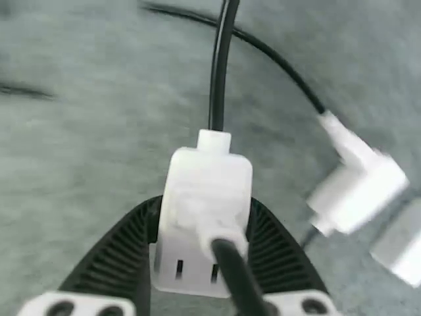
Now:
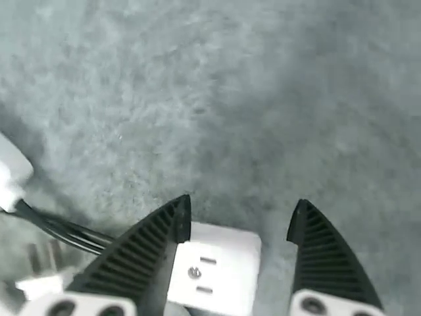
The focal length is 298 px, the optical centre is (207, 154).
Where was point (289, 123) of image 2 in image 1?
out of view
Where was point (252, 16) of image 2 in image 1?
out of view
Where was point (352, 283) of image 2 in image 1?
on the gripper
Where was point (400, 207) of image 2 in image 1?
out of view
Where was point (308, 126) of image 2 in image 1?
out of view
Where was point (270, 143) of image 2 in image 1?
out of view
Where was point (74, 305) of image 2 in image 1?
on the gripper
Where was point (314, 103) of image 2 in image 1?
out of view
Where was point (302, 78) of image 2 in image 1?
out of view
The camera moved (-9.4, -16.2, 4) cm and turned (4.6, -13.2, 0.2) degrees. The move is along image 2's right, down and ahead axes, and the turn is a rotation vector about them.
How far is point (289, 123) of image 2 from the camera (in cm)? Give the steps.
In image 1: out of view, so can't triangulate
Depth ≈ 13.9 cm
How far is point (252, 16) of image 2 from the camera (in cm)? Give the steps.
In image 1: out of view, so can't triangulate
Depth ≈ 13.8 cm
